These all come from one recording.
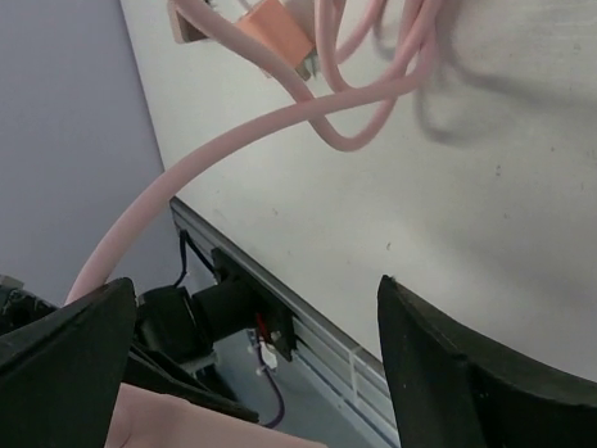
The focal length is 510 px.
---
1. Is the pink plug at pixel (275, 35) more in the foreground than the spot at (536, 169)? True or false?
False
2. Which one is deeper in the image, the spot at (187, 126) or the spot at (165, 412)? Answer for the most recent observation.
It would be the spot at (187, 126).
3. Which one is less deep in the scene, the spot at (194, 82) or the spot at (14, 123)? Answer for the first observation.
Looks like the spot at (194, 82).
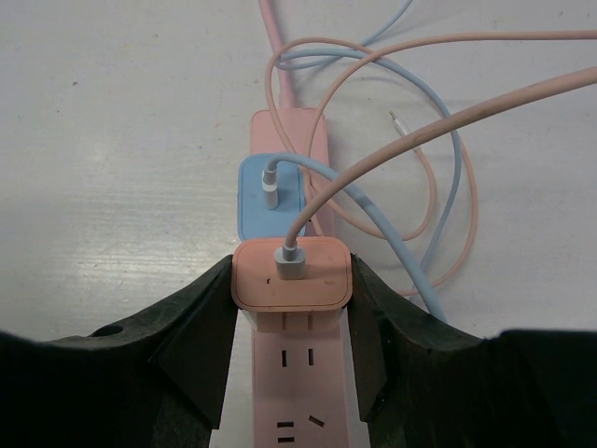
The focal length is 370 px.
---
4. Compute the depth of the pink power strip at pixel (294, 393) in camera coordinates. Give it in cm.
Approximately 16.9 cm.
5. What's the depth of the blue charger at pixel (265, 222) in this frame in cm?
Looks like 14.7 cm.
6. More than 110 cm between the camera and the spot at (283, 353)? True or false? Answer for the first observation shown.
False
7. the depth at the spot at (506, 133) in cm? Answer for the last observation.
Its depth is about 23.9 cm.
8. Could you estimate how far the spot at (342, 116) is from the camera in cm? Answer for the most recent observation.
I'd say 24.2 cm.
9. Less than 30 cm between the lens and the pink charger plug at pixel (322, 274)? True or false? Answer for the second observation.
True
